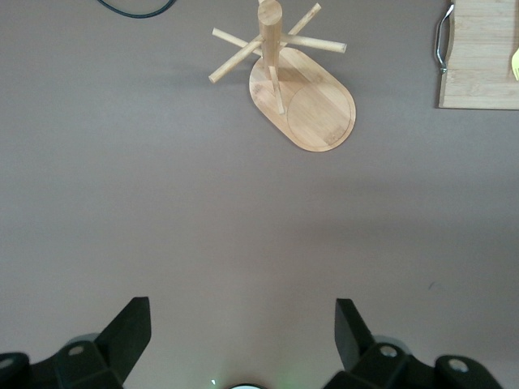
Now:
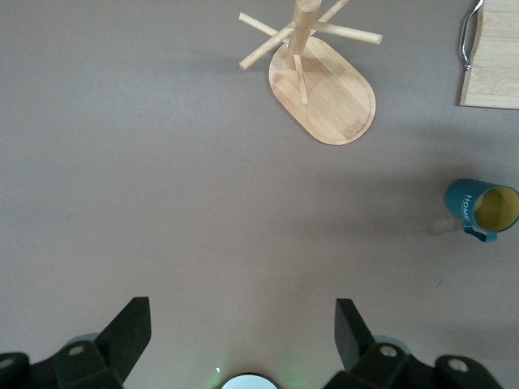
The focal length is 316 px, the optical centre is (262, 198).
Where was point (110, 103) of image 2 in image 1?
[96, 120]
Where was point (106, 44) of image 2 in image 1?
[90, 64]
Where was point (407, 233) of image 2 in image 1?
[395, 236]
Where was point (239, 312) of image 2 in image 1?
[232, 322]
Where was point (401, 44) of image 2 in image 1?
[378, 51]
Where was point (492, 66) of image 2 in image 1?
[467, 69]
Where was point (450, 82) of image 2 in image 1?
[428, 85]
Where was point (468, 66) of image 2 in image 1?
[444, 70]
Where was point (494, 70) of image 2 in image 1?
[469, 72]
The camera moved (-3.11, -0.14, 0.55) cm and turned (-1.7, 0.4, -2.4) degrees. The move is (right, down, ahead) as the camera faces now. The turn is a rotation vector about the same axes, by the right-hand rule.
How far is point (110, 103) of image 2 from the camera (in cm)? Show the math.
Same point in image 1: (96, 120)
Lens distortion: small
Without the rotation = (96, 120) rotated by (1.7, -0.4, 2.4) degrees = (95, 103)
Shift in x = 95 − 110 = -15 px
Pixels from centre = 95 − 262 = -167 px
Depth = (focal length × move right − pixels from centre × move ahead) / shift = (316 × (-3.11) − (-167) × 0.55) / (-15) = (-982.76 − (-91.85)) / (-15) = -890.91 / (-15) = 59.4 cm
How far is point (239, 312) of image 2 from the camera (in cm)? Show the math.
Same point in image 1: (232, 322)
Lens distortion: small
Without the rotation = (232, 322) rotated by (1.7, -0.4, 2.4) degrees = (225, 310)
Shift in x = 225 − 239 = -14 px
Pixels from centre = 225 − 262 = -37 px
Depth = (focal length × move right − pixels from centre × move ahead) / shift = (316 × (-3.11) − (-37) × 0.55) / (-14) = (-982.76 − (-20.35)) / (-14) = -962.41 / (-14) = 68.7 cm
